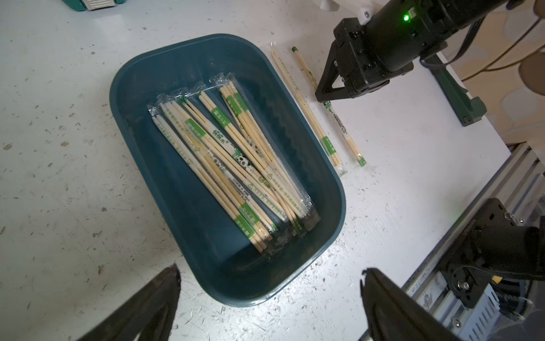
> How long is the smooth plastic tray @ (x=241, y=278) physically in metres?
roughly 0.244 m
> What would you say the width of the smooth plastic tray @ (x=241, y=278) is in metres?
roughly 0.165 m
